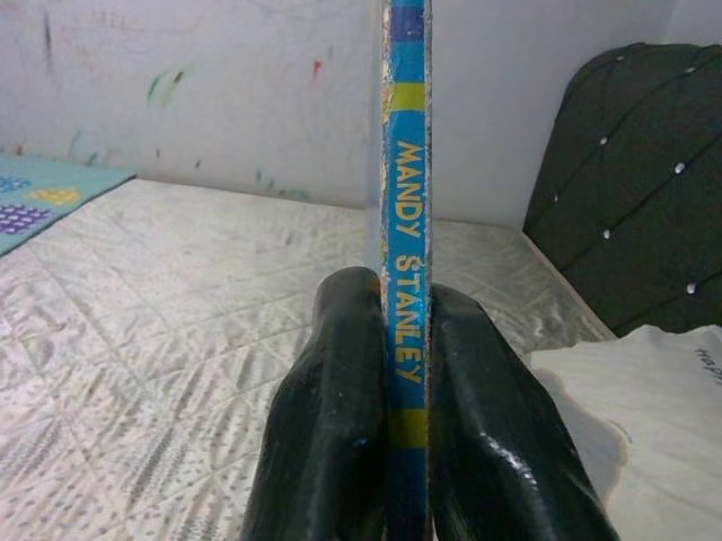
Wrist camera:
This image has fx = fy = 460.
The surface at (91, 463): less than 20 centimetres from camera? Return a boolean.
false

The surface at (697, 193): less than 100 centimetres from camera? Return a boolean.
true

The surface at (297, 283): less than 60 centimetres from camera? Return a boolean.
false

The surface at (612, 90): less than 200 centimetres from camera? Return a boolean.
true

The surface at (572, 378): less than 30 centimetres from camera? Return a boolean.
false

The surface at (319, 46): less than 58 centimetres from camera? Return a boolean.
false

